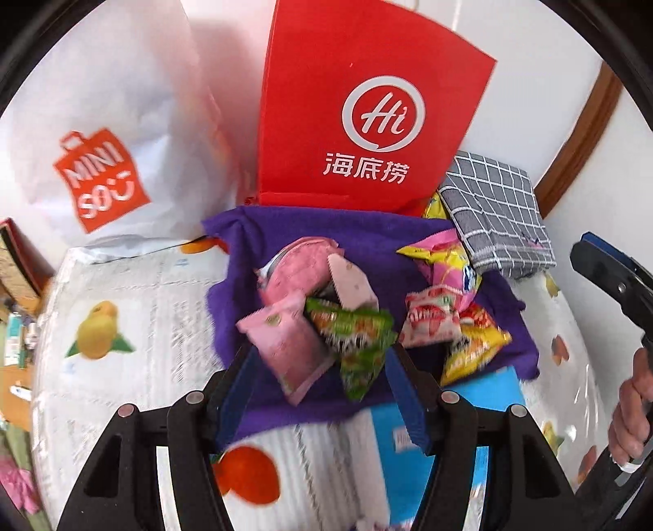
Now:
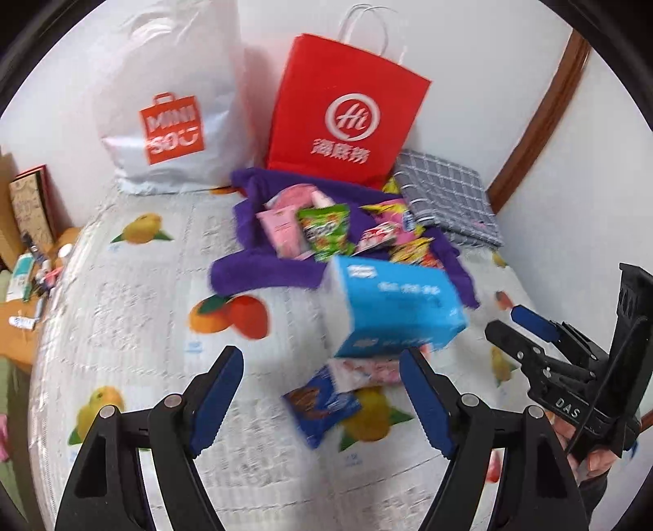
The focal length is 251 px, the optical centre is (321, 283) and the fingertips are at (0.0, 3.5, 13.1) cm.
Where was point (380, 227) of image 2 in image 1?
[433, 299]
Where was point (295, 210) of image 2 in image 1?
[302, 303]
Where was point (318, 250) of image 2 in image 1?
[343, 367]
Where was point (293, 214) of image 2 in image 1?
[300, 312]
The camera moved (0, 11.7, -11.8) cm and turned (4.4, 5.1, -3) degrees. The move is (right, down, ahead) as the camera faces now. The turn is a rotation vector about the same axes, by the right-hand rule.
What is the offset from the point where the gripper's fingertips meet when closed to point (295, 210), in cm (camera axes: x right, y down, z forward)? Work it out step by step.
Match in image 1: (302, 303)
Lens distortion: small
With the camera's turn undone = (302, 303) rotated by (-4.4, -5.1, 3) degrees = (277, 321)
Disparity in y = 321 - 210 = 111 px
Pixels from centre = 321 - 283 = 38 px
Depth = (focal length * move down - pixels from centre * move ahead) / disparity = (251 * 11.7 - 38 * (-11.8)) / 111 = (2936.7 - (-448.4)) / 111 = 3385.1 / 111 = 30.5 cm
Right of the camera ~ -3.3 cm
Down from the camera ~ -9.1 cm
Offset = (right, down, depth) - fingertips = (-3.3, -9.1, 30.5) - (0.0, 3.5, 13.1) = (-3.3, -12.6, 17.4) cm
Would the fingertips close on that exact spot? no
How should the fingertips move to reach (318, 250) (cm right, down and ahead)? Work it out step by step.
Match in image 1: (343, 367)
Lens distortion: small
With the camera's turn undone = (343, 367) rotated by (-4.4, -5.1, 3) degrees = (316, 389)
Disparity in y = 389 - 250 = 139 px
Pixels from centre = 389 - 283 = 106 px
Depth = (focal length * move down - pixels from centre * move ahead) / disparity = (251 * 11.7 - 106 * (-11.8)) / 139 = (2936.7 - (-1250.8)) / 139 = 4187.5 / 139 = 30.1 cm
Right of the camera = (x - centre x) * depth / focal length = (318 - 321) * 30.1 / 251 = -0.4 cm
Down from the camera = (y - centre y) * depth / focal length = (250 - 283) * 30.1 / 251 = -4.0 cm
Offset = (right, down, depth) - fingertips = (-0.4, -4.0, 30.1) - (0.0, 3.5, 13.1) = (-0.4, -7.5, 17.0) cm
Would the fingertips close on that exact spot? no
